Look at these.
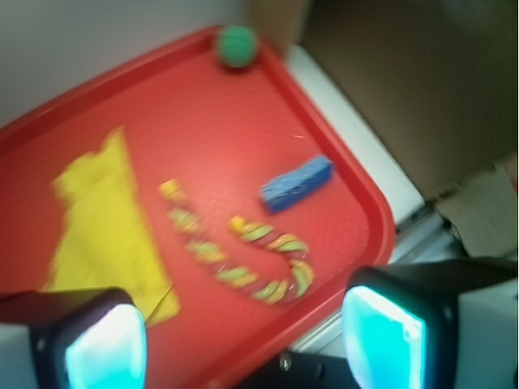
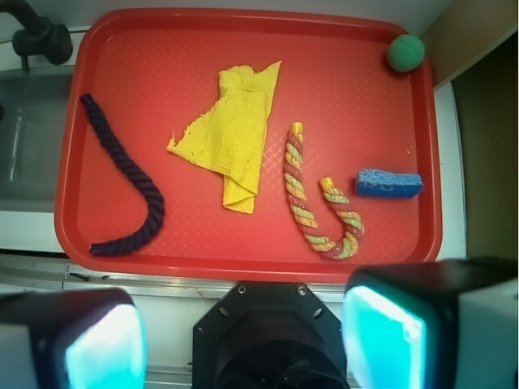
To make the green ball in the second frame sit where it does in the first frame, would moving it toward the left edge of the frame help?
Yes.
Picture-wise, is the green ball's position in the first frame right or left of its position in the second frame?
Left.
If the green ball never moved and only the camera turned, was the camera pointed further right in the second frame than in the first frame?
No.
